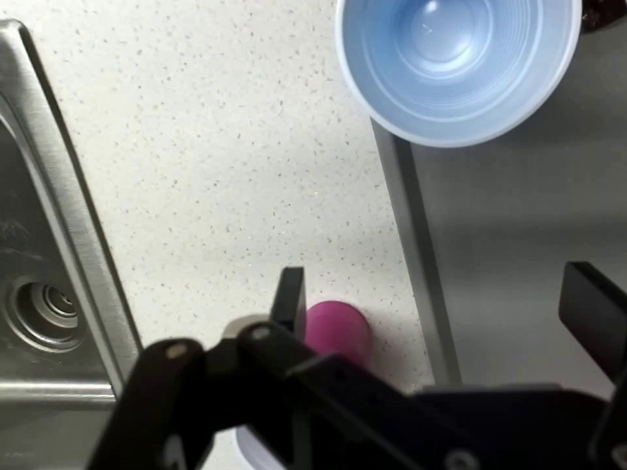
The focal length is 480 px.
closest to lens, pixel (78, 107) or pixel (447, 122)	pixel (447, 122)
closest to lens, pixel (537, 342) or pixel (39, 369)	pixel (537, 342)
closest to lens, pixel (117, 304) or pixel (219, 360)	pixel (219, 360)
estimated 3D distance, pixel (219, 360) to pixel (595, 156) (centimetres)	28.8
